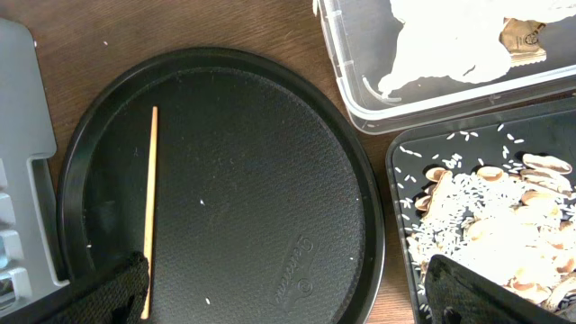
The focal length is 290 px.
how far to strafe and how far to raise or lower to aim at the shallow black tray located at (541, 122)
(Unit: m) Answer in JSON. Positive means right and down.

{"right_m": 0.206, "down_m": -0.002}

how much further does the gripper need to advance to be level with the shallow black tray located at (541, 122)
(Unit: m) Answer in JSON.

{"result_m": 0.156}

